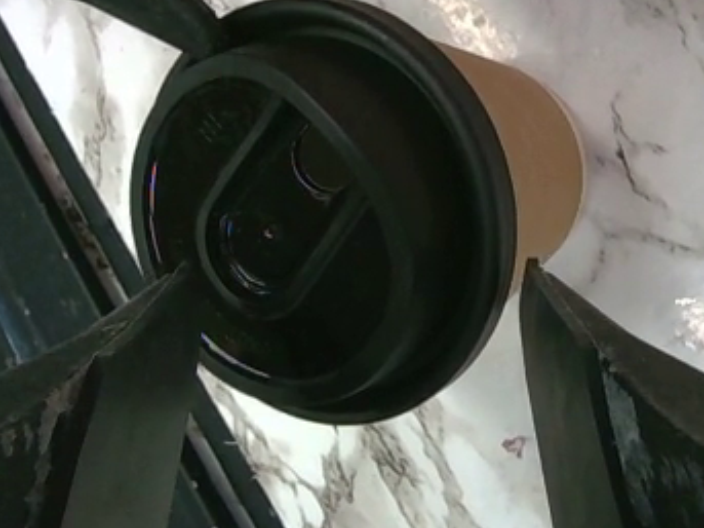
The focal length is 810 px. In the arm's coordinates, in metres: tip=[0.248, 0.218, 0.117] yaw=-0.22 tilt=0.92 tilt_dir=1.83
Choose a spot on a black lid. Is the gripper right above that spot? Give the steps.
Black lid: at (319, 161)
Where the gripper would land: (363, 292)
Offset right in the picture ≈ -0.011 m
Offset up in the picture ≈ 0.024 m
Picture right, in the arm's axes = (cos(yaw), sin(yaw)) = (cos(-0.22), sin(-0.22)) = (0.976, -0.218)
Picture up, in the arm's axes = (-sin(yaw), cos(yaw)) = (0.218, 0.976)
Move = offset right × picture right + offset up × picture up = -0.011 × (0.976, -0.218) + 0.024 × (0.218, 0.976) = (-0.006, 0.026) m
Target = tip + move = (0.248, 0.218) + (-0.006, 0.026) = (0.242, 0.244) m
Length of the move = √((-0.006)² + 0.026²) = 0.027 m
Lined up (within 0.02 m)? 0.027 ≥ 0.02, so no
